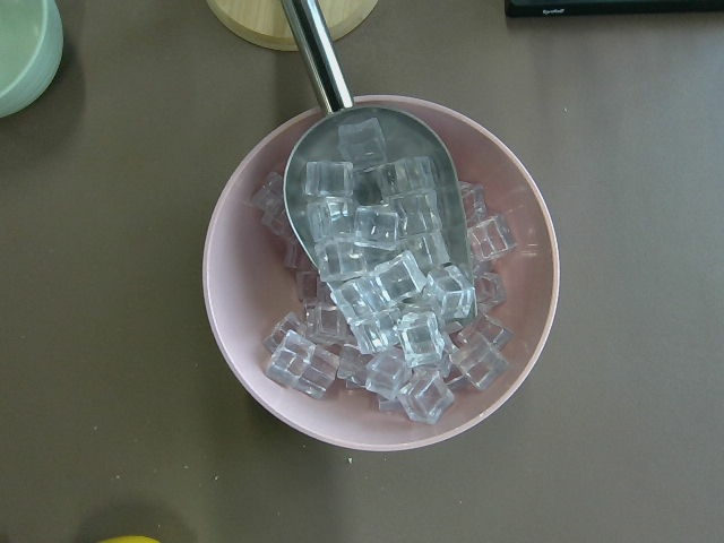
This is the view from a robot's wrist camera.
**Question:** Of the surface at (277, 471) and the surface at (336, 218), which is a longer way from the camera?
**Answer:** The surface at (277, 471) is further.

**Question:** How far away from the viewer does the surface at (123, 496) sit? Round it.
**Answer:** About 38 cm from the camera.

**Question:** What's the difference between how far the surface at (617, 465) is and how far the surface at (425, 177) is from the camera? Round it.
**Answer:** The surface at (617, 465) sits 7 cm further back.

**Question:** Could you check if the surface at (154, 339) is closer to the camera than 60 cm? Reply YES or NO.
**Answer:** YES.

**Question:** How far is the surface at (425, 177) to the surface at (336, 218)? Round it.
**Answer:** Roughly 6 cm.

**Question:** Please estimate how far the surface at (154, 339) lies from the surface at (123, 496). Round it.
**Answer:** Estimated: 11 cm.

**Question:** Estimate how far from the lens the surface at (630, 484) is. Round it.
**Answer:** Its depth is about 37 cm.

